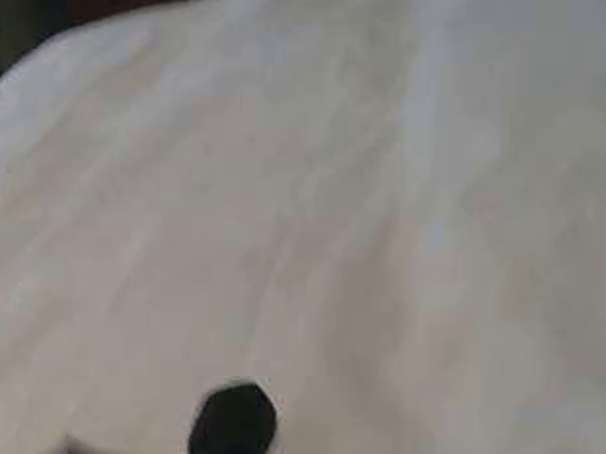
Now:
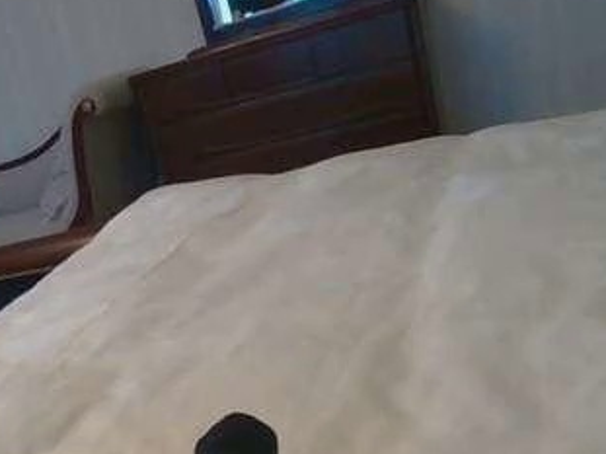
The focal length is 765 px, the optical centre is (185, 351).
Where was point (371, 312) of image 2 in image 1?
[333, 199]
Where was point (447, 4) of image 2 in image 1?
out of view
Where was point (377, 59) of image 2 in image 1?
out of view
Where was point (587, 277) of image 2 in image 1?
out of view
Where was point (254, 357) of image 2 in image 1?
[152, 298]
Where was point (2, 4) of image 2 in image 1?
out of view
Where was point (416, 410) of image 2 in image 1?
[434, 405]
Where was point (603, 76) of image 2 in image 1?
out of view
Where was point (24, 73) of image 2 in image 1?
out of view
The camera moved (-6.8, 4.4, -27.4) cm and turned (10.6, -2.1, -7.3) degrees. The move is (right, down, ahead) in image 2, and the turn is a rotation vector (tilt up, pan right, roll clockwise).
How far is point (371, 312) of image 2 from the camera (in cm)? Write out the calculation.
Same point in image 1: (333, 199)
Lens distortion: small
Corrected for the turn = (333, 199) rotated by (-10.6, 2.1, 7.3) degrees = (369, 363)
Disparity in y = 363 - 312 = 51 px
Pixels from centre = 363 - 351 = 12 px
Depth = (focal length · move down - pixels from centre · move ahead) / disparity = (765 · 4.4 - 12 · (-27.4)) / 51 = (3366 - (-328.8)) / 51 = 3694.8 / 51 = 72.4 cm
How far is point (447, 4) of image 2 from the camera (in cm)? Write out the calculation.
Same point in image 1: out of view, so can't triangulate
Estimated depth ≈ 307.2 cm
